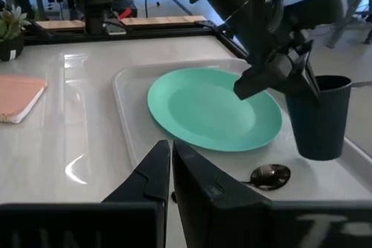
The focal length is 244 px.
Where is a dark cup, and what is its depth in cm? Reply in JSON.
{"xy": [319, 121], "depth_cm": 31.4}
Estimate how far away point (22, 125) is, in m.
0.41
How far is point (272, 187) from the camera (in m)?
0.33
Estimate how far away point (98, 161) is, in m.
0.36
